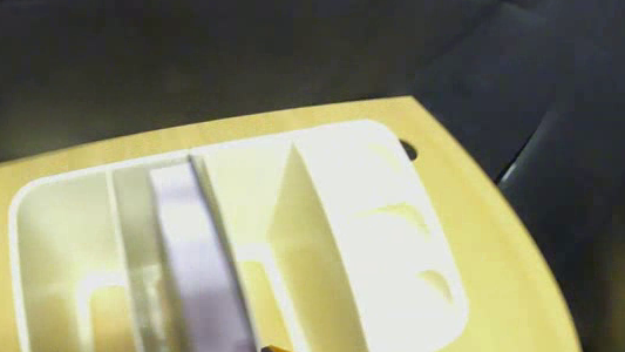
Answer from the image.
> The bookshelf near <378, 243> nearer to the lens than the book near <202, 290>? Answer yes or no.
No.
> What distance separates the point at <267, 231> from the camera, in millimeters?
Estimated at 432 millimeters.
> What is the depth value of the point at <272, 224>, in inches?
I'd estimate 16.7 inches.
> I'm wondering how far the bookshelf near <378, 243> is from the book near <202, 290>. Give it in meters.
Straight line: 0.167 meters.
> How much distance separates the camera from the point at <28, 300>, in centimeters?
About 20.6 centimeters.
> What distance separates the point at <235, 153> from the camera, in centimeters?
Roughly 31.3 centimeters.
